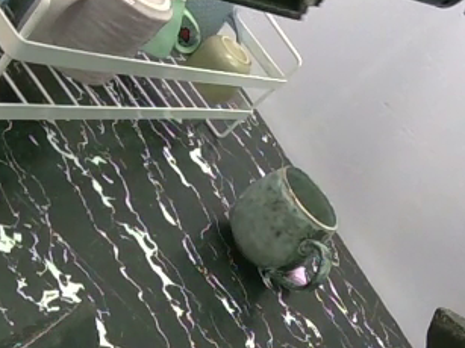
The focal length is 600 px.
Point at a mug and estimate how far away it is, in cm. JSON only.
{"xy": [282, 218], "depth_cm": 55.7}
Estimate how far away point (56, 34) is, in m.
0.445
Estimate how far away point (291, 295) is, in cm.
63.0
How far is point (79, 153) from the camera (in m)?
0.503
